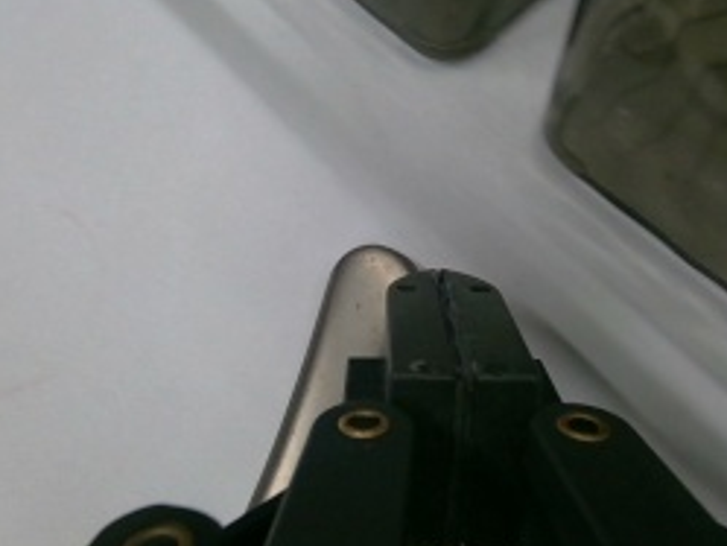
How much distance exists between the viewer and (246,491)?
105 millimetres

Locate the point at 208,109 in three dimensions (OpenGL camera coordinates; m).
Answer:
(-0.032, 0.034, -0.133)

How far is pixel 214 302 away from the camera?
0.388ft

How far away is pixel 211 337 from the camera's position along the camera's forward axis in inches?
4.57

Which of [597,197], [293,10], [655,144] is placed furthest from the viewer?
[293,10]

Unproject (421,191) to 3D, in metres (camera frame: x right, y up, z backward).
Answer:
(0.011, 0.016, -0.123)

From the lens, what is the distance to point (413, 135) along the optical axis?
0.127 metres

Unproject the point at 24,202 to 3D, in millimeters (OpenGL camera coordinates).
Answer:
(-69, 14, -129)

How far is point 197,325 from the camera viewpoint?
117mm

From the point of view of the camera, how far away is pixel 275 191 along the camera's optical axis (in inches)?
4.93

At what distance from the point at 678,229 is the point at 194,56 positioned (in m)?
0.104

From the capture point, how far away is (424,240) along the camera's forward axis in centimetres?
11.9

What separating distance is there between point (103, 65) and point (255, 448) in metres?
0.090

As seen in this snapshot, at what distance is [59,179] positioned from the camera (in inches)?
5.14

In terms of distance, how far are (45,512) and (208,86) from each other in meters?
0.088

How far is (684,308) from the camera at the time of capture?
0.364ft

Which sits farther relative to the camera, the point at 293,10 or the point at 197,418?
the point at 293,10

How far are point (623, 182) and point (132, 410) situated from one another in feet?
0.314

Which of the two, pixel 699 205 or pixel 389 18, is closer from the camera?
pixel 699 205

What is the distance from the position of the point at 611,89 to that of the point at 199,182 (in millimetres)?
78

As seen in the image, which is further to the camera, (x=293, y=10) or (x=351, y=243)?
(x=293, y=10)

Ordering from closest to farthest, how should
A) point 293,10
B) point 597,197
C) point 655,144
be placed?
point 655,144, point 597,197, point 293,10
